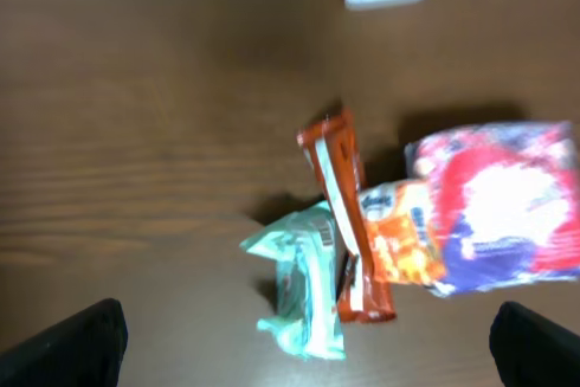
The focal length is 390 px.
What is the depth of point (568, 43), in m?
0.369
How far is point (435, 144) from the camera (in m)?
0.287
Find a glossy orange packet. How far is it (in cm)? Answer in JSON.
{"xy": [328, 137], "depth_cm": 31.5}
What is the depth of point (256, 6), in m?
0.337
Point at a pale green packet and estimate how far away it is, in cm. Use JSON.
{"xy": [298, 240], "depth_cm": 27.7}
